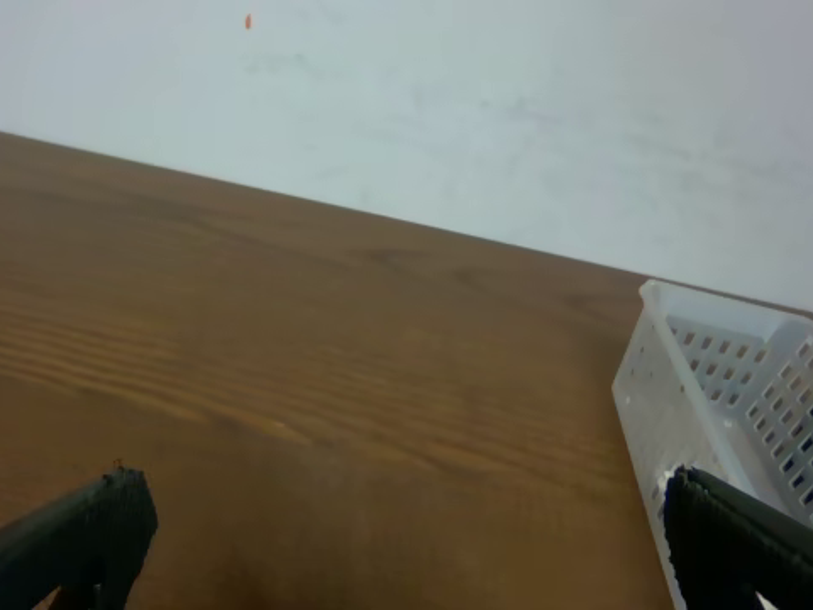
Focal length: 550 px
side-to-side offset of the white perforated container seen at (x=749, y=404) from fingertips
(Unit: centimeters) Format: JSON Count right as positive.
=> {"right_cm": 26.2}
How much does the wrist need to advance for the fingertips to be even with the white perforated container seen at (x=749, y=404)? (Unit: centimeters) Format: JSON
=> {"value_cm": 26.7}
